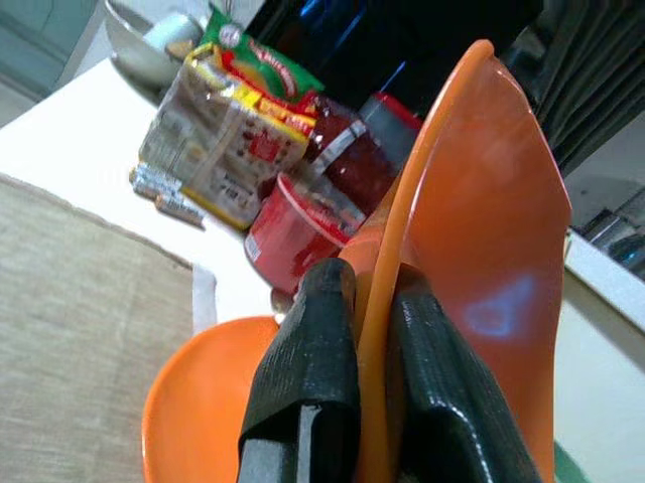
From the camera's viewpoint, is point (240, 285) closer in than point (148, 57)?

Yep

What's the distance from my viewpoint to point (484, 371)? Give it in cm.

6.2

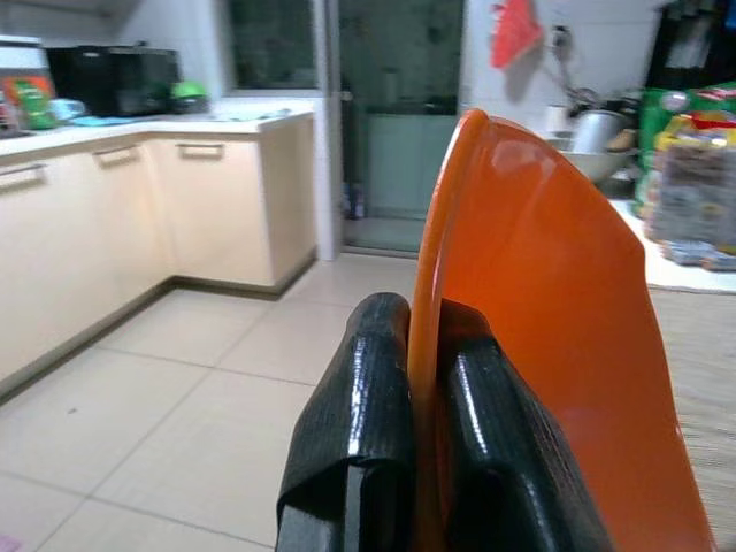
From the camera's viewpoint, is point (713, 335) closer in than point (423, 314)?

Nope

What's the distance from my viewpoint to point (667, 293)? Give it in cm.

41.4

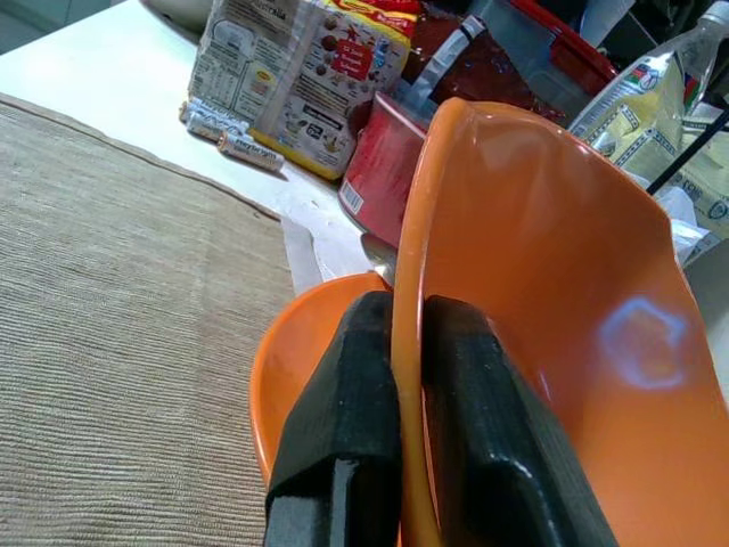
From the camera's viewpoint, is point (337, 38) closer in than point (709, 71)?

Yep

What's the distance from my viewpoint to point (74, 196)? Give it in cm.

19.3

